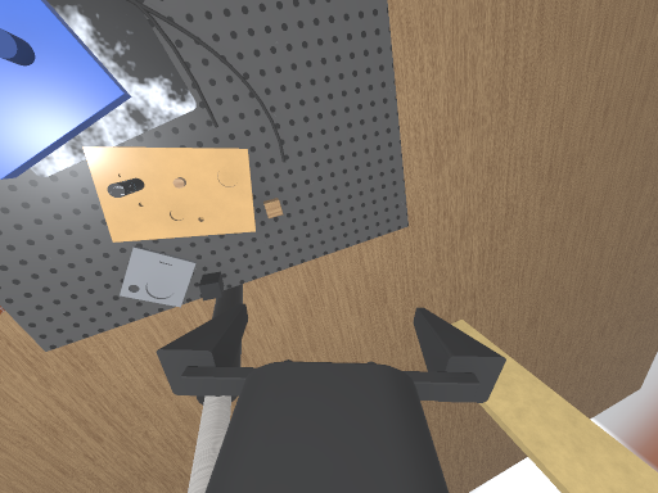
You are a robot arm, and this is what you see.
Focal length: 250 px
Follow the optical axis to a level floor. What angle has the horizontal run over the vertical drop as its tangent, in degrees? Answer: 27
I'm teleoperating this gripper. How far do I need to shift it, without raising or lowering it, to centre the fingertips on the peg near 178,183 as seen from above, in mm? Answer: 148
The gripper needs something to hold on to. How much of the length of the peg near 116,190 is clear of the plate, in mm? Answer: 67
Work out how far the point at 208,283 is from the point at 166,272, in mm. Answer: 79
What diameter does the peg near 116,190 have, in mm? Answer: 18
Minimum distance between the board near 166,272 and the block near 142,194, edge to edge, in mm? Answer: 17
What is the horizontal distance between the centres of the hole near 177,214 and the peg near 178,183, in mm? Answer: 52
